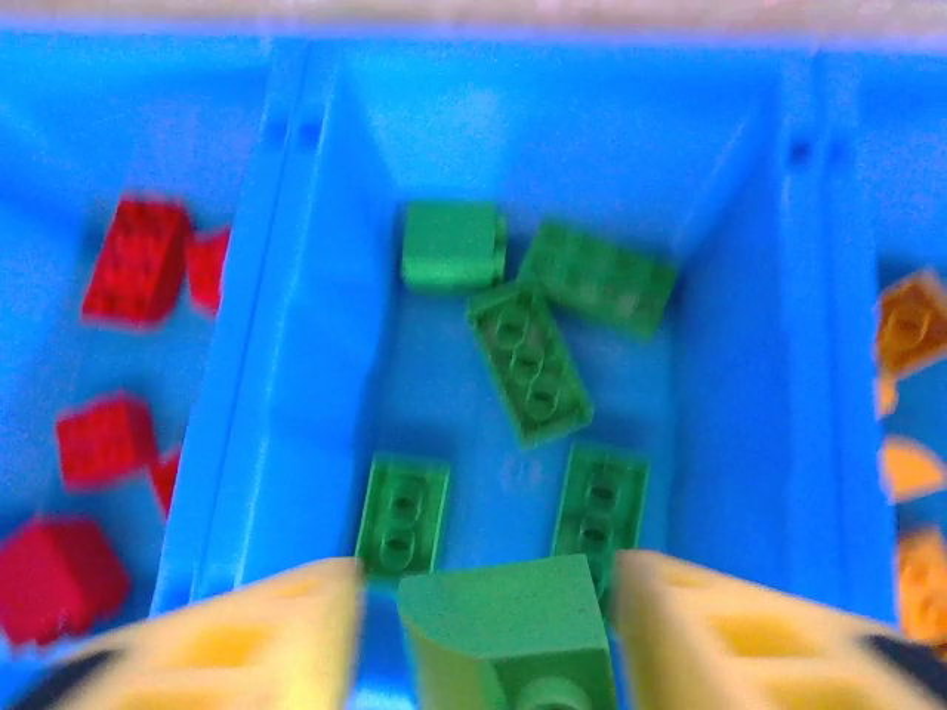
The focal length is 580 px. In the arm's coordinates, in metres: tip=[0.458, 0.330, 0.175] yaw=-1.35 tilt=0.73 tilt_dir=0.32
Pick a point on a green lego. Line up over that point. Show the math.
Green lego: pixel (511, 636)
Going straight down, the gripper lands at: (488, 581)
Gap right in the picture: about 0.005 m
Gap up in the picture: about -0.007 m
Picture right, in the arm's axes = (cos(yaw), sin(yaw)) = (cos(-1.35), sin(-1.35)) = (0.219, -0.976)
Picture up, in the arm's axes = (-sin(yaw), cos(yaw)) = (0.976, 0.219)
Move = gap right * picture right + gap up * picture up = 0.005 * (0.219, -0.976) + (-0.007) * (0.976, 0.219) = (-0.006, -0.006) m
New position = tip + move = (0.458, 0.330) + (-0.006, -0.006) = (0.452, 0.324) m
Distance to move = sqrt((-0.006)^2 + (-0.006)^2) = 0.008 m
Lined up before the move (within 0.02 m)? 0.008 < 0.02, so yes
